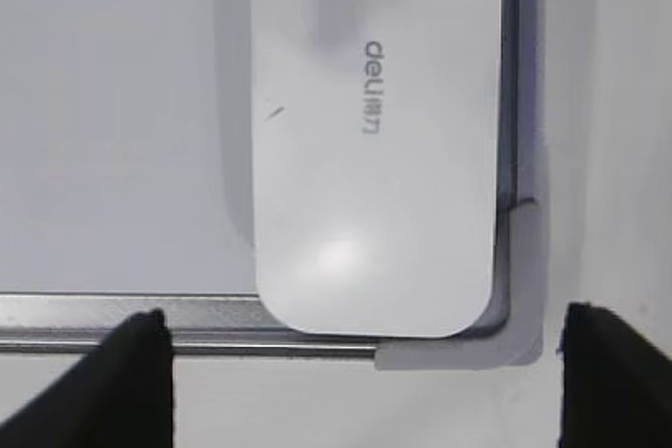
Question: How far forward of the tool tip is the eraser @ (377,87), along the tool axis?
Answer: I'd say 92 millimetres.

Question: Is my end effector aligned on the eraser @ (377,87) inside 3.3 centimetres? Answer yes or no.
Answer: yes

